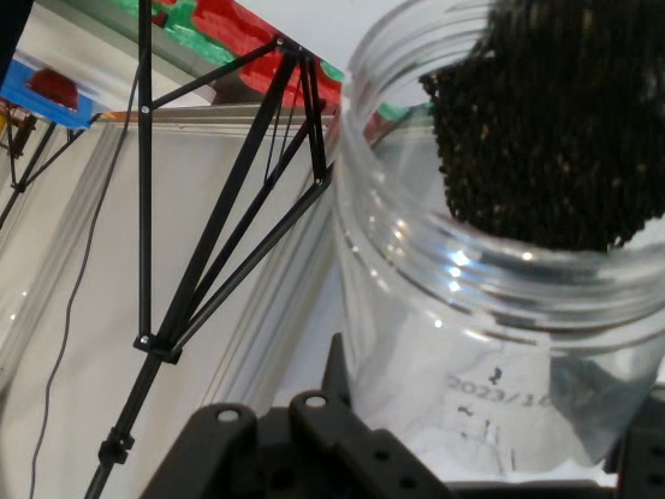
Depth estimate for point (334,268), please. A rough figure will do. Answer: 1.1 metres from the camera.
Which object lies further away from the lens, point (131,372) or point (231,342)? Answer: Point (131,372) is the more distant one.
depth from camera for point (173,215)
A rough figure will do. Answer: The camera is 1.7 metres from point (173,215).
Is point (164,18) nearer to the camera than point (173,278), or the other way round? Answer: Point (164,18) is nearer.
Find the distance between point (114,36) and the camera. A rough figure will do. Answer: Depth: 1.2 metres.
